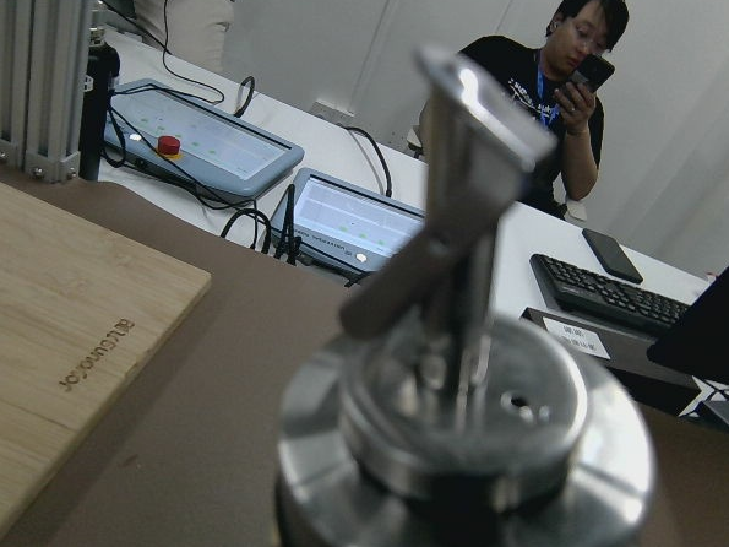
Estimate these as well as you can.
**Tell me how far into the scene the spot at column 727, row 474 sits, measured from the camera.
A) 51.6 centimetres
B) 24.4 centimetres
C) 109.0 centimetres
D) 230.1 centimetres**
A

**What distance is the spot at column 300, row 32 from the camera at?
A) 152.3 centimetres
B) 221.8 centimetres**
B

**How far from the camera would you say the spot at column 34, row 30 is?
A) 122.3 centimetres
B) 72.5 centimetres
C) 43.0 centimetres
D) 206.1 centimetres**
C

